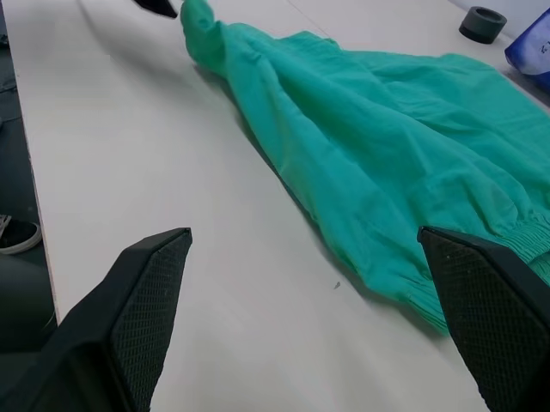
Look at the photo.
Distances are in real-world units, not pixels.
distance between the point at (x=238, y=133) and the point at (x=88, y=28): 23 cm
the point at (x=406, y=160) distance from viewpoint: 26 cm
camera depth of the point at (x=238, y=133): 31 cm
